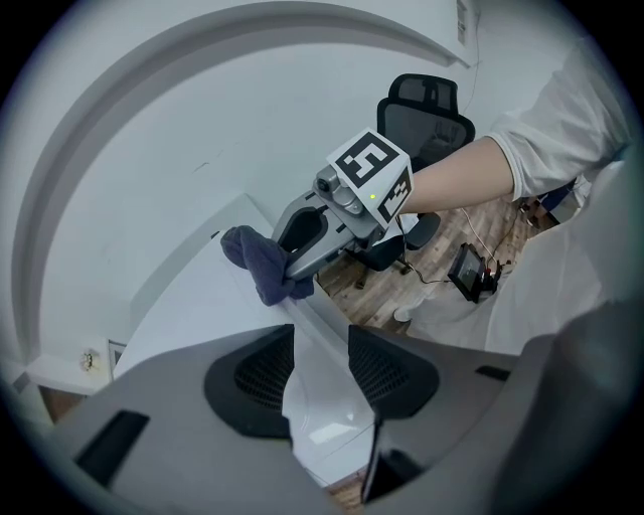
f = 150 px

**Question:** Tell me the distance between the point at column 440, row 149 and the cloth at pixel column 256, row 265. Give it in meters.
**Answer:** 0.966

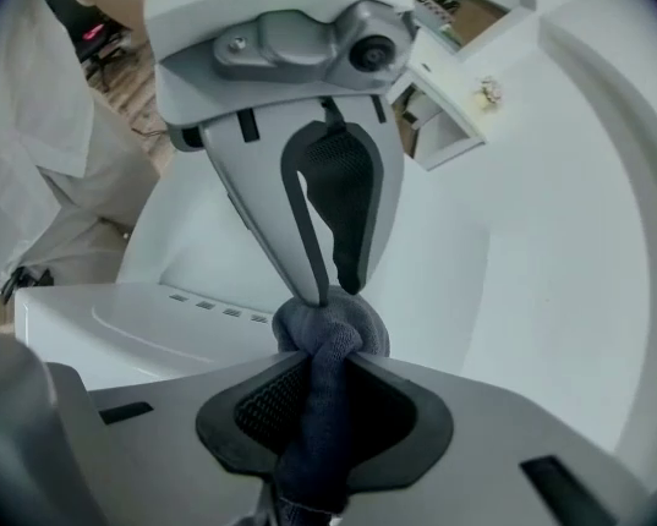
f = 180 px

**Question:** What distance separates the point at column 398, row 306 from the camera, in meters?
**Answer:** 0.462

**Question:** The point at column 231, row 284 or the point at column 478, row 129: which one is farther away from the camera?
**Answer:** point at column 478, row 129

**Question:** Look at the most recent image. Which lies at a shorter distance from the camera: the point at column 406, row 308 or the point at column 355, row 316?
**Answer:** point at column 355, row 316

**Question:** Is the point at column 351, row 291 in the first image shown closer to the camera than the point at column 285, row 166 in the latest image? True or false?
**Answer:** False

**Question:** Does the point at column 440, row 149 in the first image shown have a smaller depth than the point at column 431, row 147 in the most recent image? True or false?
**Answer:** True

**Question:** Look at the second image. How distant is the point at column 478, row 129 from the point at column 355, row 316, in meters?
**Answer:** 1.229

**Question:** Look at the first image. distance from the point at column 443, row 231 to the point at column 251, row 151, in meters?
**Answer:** 1.623

